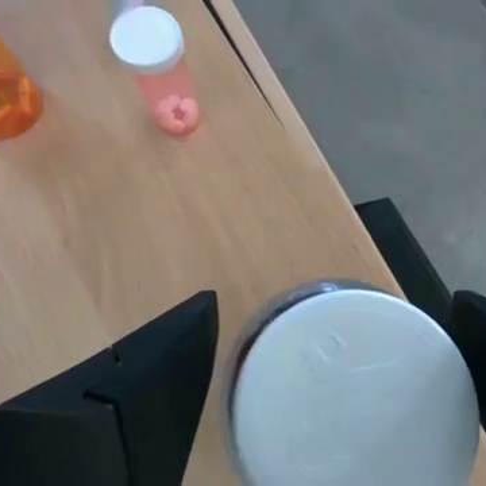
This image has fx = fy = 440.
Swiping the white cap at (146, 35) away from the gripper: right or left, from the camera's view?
left
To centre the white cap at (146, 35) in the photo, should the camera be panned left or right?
left
